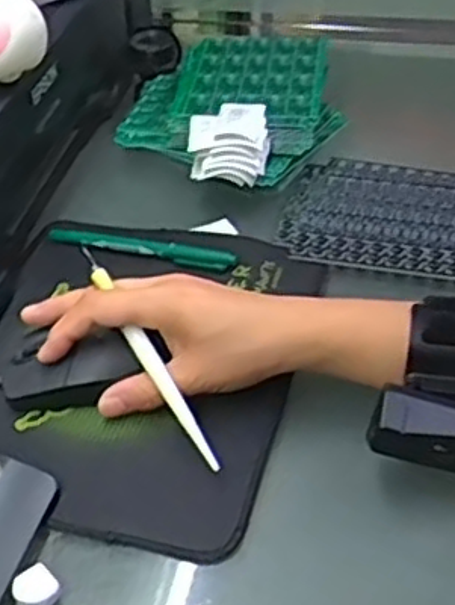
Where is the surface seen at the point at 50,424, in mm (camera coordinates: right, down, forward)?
(-101, 69, 483)

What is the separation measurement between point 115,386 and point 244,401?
0.234 ft

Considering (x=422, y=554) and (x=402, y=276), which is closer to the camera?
(x=422, y=554)

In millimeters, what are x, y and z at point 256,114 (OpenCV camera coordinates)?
(20, -136, 635)

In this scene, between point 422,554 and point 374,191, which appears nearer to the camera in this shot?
point 422,554

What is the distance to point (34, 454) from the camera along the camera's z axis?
0.47 metres

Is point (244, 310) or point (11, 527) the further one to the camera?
point (244, 310)

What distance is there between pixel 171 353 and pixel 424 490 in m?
0.15

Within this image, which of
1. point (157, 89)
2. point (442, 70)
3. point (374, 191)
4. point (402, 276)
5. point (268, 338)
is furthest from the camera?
point (442, 70)

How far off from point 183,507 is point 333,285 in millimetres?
209

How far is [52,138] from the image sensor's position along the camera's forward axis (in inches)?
25.93

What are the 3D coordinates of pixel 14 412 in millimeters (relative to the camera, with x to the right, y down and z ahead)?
(-122, 63, 486)

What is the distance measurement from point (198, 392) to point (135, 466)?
2.07 inches

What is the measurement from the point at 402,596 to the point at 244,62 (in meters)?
0.46

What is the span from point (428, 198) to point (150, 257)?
7.88 inches

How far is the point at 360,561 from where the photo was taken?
1.338ft

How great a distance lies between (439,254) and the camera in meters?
0.57

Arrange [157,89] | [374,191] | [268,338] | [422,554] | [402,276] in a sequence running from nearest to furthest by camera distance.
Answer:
[422,554]
[268,338]
[402,276]
[374,191]
[157,89]

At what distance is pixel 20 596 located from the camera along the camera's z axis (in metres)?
0.39

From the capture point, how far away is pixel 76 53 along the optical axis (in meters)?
0.71

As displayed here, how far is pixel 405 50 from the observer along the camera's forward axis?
31.48 inches

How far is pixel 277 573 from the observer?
1.325 feet

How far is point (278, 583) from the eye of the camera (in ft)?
1.31
